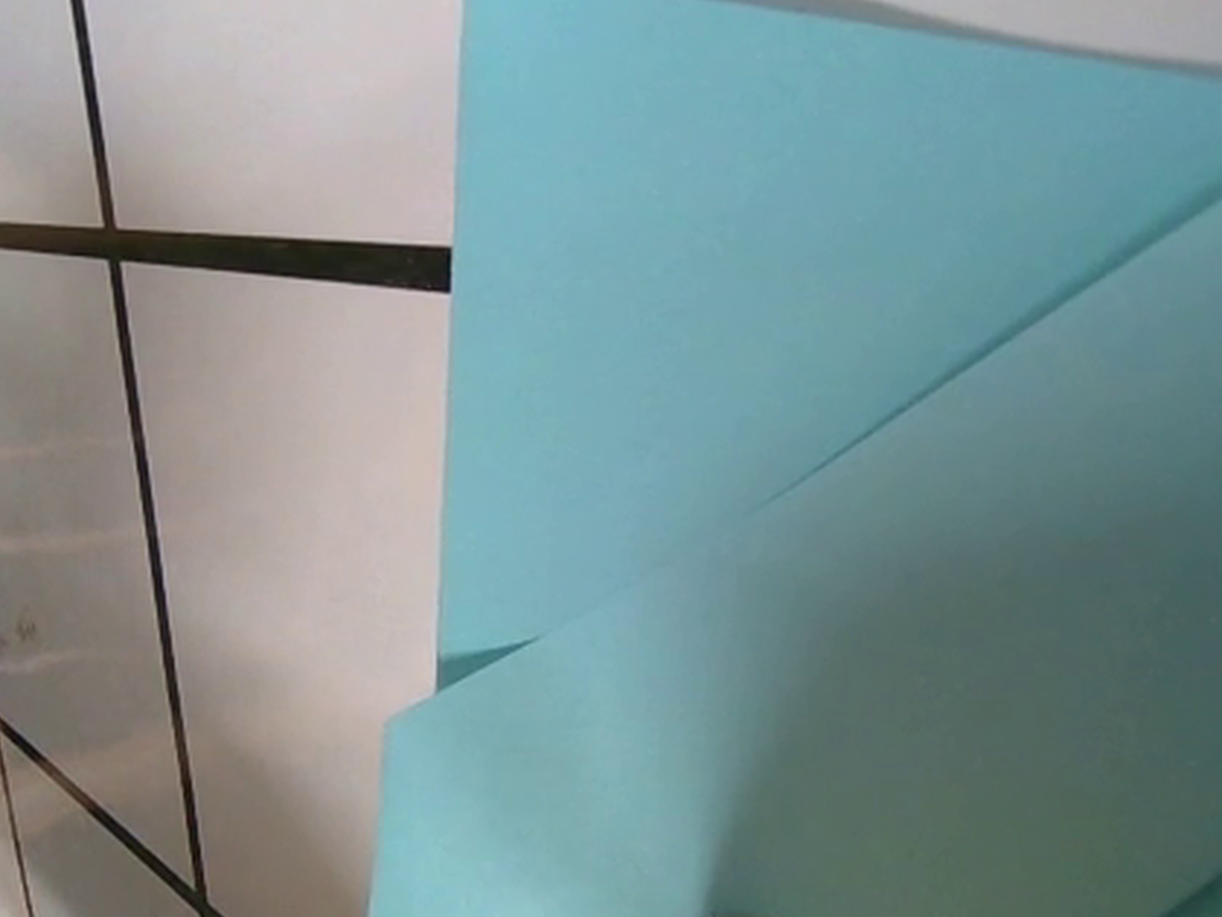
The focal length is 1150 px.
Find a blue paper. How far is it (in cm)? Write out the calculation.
Pixel: (1057, 644)
Endpoints: (925, 402), (1221, 869)
Apparent size = sqrt((1221 - 925)^2 + (869 - 402)^2) = 553 px
Physical size: about 3.2 cm
Depth = focal length * physical size / apparent size = 1150 * 3.2 / 553 = 6.7 cm
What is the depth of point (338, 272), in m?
0.11
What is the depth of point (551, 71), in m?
0.08
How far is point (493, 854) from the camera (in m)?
0.11
